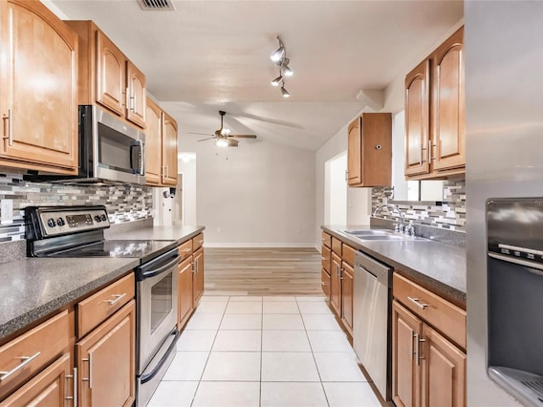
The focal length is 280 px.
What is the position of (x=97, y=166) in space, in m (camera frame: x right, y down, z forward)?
(-1.02, -0.22, 1.63)

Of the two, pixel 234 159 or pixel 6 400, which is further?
pixel 234 159

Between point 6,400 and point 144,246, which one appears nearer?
point 6,400

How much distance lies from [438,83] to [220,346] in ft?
8.27

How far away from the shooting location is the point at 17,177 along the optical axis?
153 cm

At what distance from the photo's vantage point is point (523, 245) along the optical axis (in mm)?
665

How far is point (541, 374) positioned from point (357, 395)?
1448mm

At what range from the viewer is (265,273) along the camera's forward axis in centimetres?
475

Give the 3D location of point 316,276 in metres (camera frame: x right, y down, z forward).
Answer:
(0.73, 1.18, 4.60)

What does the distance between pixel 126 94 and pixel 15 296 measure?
150cm

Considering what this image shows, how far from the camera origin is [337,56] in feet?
7.84

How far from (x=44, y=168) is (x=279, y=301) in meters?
2.81

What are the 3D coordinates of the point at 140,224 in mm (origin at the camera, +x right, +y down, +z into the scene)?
(-1474, 241, 3121)

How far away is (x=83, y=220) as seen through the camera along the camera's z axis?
198 centimetres

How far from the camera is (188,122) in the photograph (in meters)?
6.18

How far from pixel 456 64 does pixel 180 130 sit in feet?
20.5

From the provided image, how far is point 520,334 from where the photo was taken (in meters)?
0.70

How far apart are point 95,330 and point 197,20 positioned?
1.92 meters

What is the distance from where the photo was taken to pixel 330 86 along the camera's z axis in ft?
9.83

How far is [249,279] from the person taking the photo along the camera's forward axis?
4413 millimetres

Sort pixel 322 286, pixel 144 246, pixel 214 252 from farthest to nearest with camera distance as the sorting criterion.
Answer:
1. pixel 214 252
2. pixel 322 286
3. pixel 144 246

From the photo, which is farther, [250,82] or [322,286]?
[322,286]

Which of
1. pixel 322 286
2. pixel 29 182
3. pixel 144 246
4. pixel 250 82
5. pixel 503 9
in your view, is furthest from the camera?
pixel 322 286
